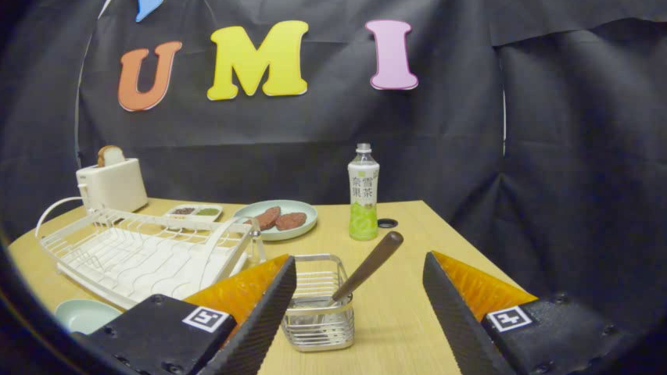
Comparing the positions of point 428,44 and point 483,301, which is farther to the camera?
point 428,44

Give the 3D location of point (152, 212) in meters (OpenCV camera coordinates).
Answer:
(-0.543, 0.105, 0.604)

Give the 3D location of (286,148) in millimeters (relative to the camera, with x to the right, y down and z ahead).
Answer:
(-156, -146, 814)

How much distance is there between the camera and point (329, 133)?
0.809 meters

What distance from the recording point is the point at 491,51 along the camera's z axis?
0.671 meters

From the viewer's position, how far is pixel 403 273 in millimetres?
364

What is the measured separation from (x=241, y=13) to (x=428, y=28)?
702mm

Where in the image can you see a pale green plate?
(83, 314)

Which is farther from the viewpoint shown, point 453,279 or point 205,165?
point 205,165

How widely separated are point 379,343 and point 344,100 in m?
0.767

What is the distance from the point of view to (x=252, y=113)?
2.551ft

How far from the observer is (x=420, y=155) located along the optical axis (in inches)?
33.04

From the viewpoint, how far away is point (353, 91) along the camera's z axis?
30.43 inches

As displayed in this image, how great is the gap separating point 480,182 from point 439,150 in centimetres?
22.2

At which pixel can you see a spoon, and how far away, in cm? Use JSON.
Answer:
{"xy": [369, 266], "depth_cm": 17.0}

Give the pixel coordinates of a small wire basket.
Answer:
(318, 308)

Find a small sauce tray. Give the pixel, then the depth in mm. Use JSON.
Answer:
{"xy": [194, 212], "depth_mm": 618}

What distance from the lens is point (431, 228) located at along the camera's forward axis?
0.539m

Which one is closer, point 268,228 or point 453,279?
point 453,279

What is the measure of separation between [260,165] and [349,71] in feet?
1.537

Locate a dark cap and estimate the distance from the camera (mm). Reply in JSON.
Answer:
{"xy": [388, 223], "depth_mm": 583}

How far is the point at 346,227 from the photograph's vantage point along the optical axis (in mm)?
569

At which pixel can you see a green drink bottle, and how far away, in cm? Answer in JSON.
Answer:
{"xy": [363, 191], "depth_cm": 47.4}
